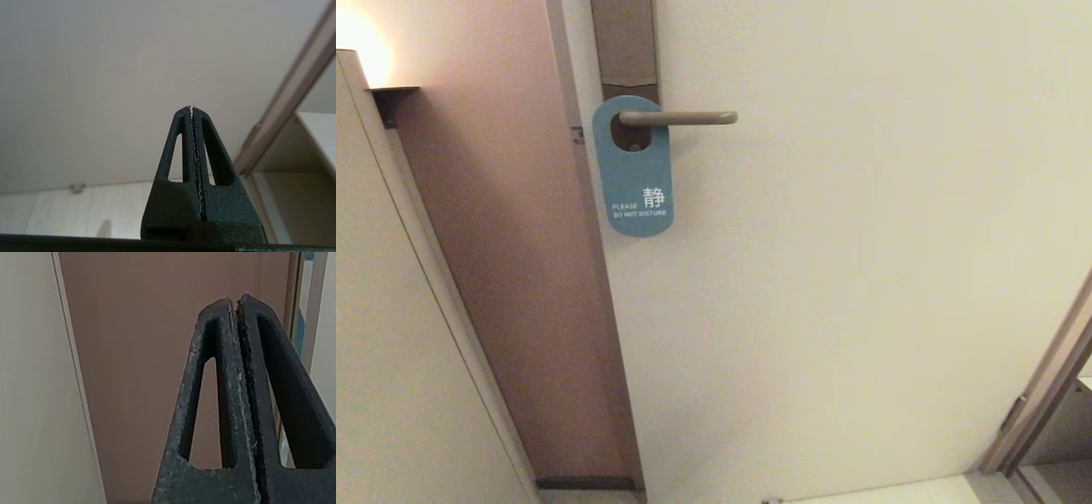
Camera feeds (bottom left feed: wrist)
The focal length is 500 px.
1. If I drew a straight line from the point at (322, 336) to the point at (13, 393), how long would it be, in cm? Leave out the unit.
36.8
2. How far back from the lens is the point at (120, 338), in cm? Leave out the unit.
73.7
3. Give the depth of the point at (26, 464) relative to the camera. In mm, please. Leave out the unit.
443
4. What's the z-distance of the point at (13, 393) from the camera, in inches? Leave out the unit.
16.3
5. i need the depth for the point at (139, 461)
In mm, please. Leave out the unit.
906
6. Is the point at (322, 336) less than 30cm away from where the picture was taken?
nope
